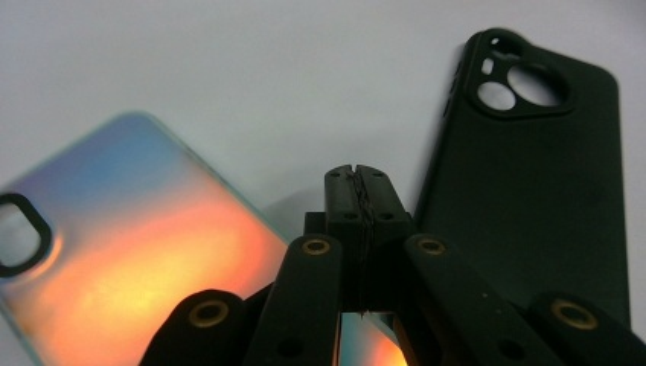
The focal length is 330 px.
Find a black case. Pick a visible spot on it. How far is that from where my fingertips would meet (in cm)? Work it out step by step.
Where the fingertips would meet: pixel (351, 205), depth: about 11.4 cm
Black case: pixel (521, 199), depth: about 12.7 cm
Forward = object depth - fingertip depth = 12.7 - 11.4 = 1.3 cm
Right of the fingertips: about 6.7 cm
Down from the fingertips: about -0.1 cm
Distance = sqrt(forward^2 + right^2 + down^2) = sqrt(1.3^2 + 6.7^2 + (-0.1)^2) = 6.8 cm
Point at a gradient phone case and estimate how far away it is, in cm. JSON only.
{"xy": [148, 235], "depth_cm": 11.7}
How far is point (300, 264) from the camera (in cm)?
6.3
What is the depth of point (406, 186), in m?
0.137
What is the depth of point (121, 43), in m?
0.164
